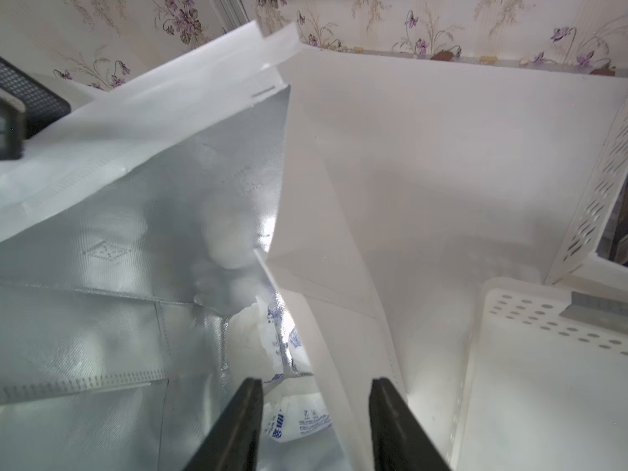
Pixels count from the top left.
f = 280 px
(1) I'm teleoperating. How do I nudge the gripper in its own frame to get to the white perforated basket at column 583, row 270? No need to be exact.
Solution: right: 0.23 m, down: 0.05 m and forward: 0.14 m
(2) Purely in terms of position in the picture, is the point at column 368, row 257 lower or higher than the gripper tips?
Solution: higher
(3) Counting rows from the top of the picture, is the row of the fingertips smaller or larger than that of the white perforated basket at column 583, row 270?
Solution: larger
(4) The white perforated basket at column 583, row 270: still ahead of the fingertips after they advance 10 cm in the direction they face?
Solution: yes
